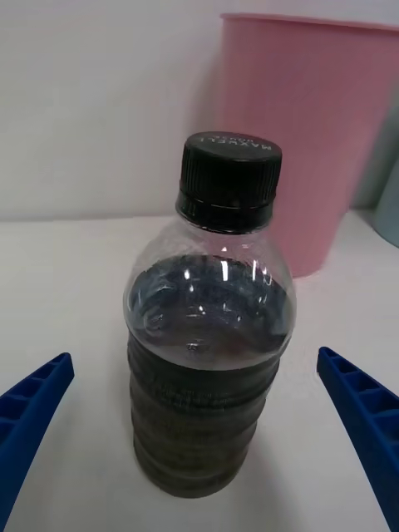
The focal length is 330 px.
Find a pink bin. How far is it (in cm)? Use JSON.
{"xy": [326, 98], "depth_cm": 24.2}
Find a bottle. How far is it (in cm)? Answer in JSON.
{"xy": [208, 320], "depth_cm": 10.8}
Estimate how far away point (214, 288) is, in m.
0.110
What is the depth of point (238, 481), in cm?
18.6
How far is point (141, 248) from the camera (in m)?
0.381
